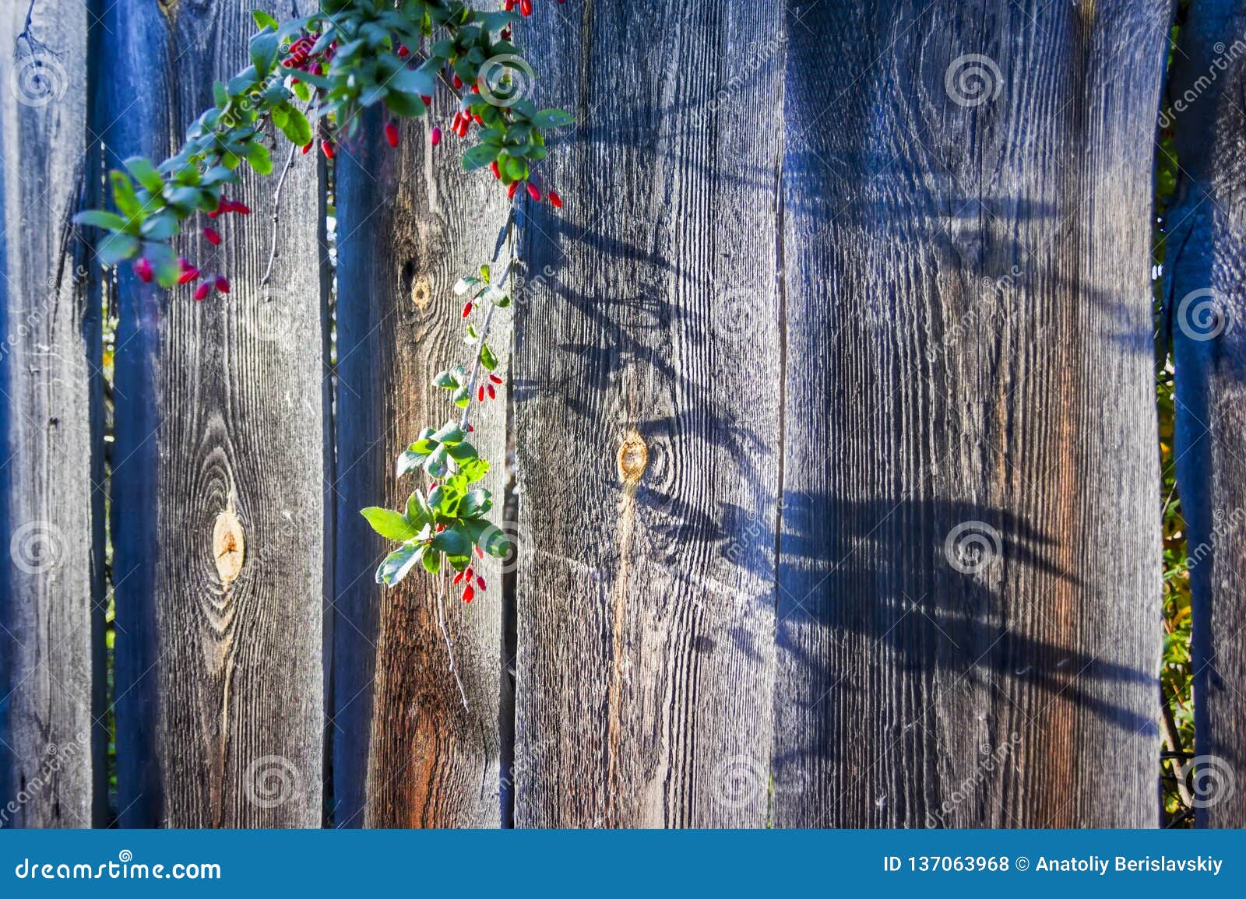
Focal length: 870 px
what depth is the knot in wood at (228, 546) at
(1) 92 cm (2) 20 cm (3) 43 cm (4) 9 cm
(3) 43 cm

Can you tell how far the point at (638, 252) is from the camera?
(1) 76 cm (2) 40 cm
(2) 40 cm

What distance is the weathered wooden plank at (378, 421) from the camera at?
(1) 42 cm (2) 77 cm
(1) 42 cm

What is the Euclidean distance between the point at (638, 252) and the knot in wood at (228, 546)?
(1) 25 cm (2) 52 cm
(1) 25 cm

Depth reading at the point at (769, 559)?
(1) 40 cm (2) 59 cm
(1) 40 cm

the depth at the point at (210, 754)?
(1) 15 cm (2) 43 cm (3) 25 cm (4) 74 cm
(2) 43 cm

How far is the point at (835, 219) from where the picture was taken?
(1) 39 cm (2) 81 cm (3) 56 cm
(1) 39 cm

